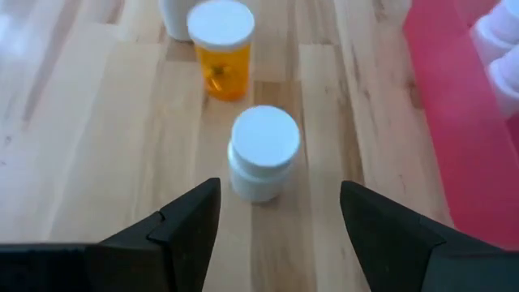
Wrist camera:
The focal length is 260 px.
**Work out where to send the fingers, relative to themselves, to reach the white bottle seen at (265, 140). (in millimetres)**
8 mm to the left / 13 mm up / 31 mm forward

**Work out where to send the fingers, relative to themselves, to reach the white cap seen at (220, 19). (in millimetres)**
38 mm to the left / 77 mm up / 99 mm forward

